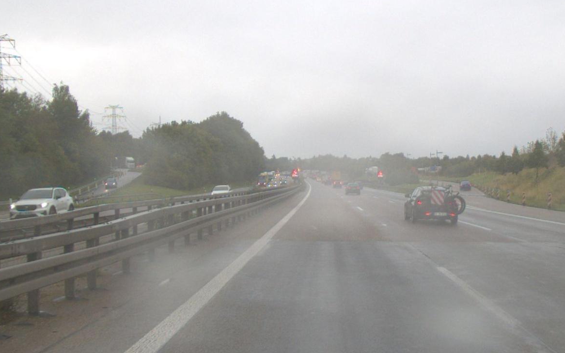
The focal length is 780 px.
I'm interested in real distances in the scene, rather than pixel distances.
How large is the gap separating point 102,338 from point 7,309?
204cm

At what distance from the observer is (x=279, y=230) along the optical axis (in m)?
23.2

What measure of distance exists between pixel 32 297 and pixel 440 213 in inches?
893

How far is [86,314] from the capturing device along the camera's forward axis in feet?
30.3

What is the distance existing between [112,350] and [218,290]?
373 cm

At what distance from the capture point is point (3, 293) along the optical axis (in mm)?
7892

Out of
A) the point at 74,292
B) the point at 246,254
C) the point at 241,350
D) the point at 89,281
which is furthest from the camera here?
the point at 246,254

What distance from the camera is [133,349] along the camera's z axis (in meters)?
7.17

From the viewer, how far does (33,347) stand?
752 cm

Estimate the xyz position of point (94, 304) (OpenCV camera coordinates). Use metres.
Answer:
(-2.35, 1.54, 10.01)

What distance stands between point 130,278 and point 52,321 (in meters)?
3.73

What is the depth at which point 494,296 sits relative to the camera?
393 inches

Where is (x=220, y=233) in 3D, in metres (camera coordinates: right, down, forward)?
(-1.74, 1.53, 22.21)

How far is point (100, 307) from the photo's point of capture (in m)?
9.80

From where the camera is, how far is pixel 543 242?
1797cm

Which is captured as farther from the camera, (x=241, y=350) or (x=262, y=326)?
(x=262, y=326)

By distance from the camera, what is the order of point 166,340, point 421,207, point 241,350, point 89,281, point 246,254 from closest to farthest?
point 241,350 → point 166,340 → point 89,281 → point 246,254 → point 421,207

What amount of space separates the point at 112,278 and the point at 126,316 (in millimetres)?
3714

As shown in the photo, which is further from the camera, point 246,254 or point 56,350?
point 246,254

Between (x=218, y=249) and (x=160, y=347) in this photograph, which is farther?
(x=218, y=249)

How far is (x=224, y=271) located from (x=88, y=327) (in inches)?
190

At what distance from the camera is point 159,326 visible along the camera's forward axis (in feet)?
27.3

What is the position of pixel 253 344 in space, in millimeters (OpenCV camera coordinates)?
(-270, 1482, 7248)
